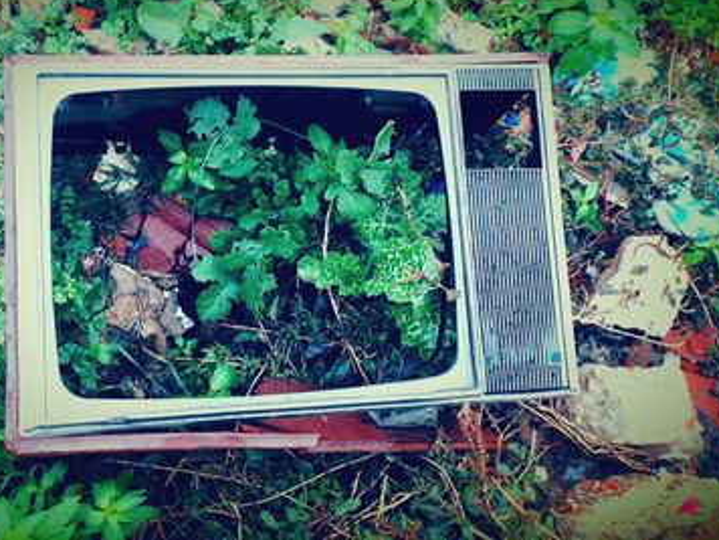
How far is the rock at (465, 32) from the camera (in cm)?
239.1
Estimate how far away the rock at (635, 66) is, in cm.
243.0
